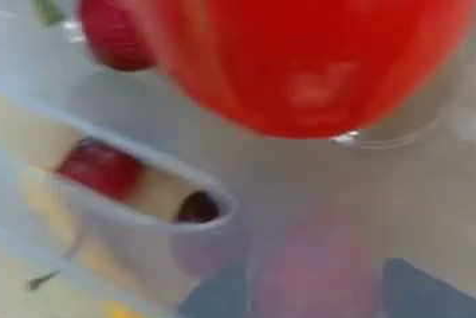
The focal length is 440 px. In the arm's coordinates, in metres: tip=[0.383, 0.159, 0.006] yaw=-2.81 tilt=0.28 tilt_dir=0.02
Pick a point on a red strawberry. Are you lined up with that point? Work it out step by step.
Red strawberry: at (311, 283)
Going straight down, the gripper lands at: (334, 261)
Error right in the picture ≈ -0.006 m
Error up in the picture ≈ -0.008 m
Picture right, in the arm's axes = (cos(yaw), sin(yaw)) = (cos(-2.81), sin(-2.81)) = (-0.946, -0.326)
Picture up, in the arm's axes = (-sin(yaw), cos(yaw)) = (0.326, -0.946)
Move = error right × picture right + error up × picture up = -0.006 × (-0.946, -0.326) + (-0.008) × (0.326, -0.946) = (0.003, 0.010) m
Target = tip + move = (0.383, 0.159) + (0.003, 0.010) = (0.386, 0.169) m
Length of the move = √(0.003² + 0.010²) = 0.010 m
Lined up (within 0.02 m)? 0.010 < 0.02, so yes
